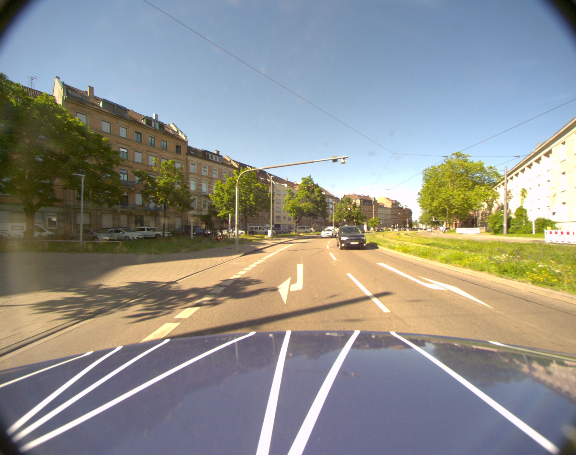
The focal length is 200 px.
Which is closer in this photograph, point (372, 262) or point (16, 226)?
point (372, 262)

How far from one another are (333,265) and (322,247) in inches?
331

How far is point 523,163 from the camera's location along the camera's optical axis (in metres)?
33.9

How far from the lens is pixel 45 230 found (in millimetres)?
22396

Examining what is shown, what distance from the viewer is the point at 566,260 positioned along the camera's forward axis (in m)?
7.78

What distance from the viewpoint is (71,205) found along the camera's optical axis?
26.8 metres

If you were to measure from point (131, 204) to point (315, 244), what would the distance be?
30.2m

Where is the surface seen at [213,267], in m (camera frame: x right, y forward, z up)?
(-3.42, 9.08, -1.70)

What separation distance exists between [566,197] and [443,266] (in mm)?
30065

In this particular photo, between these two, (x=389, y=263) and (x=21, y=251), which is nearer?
(x=389, y=263)

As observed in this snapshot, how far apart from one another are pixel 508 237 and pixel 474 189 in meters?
27.0

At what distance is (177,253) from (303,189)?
112 ft

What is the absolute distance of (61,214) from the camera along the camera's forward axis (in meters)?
26.1

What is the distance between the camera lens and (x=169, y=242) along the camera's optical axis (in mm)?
20905

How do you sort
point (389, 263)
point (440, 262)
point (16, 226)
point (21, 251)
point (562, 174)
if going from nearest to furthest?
point (440, 262)
point (389, 263)
point (21, 251)
point (16, 226)
point (562, 174)

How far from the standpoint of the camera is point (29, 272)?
7414mm

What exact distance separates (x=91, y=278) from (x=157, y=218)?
33.2 meters

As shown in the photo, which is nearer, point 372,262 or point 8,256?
point 372,262

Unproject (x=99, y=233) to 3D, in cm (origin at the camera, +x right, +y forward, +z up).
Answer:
(-1948, 2077, -35)

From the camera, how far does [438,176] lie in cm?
4387

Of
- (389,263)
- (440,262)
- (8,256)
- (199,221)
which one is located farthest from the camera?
(199,221)

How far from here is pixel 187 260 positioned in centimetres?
1033

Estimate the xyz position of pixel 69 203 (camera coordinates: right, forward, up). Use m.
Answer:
(-29.06, 26.70, 3.43)
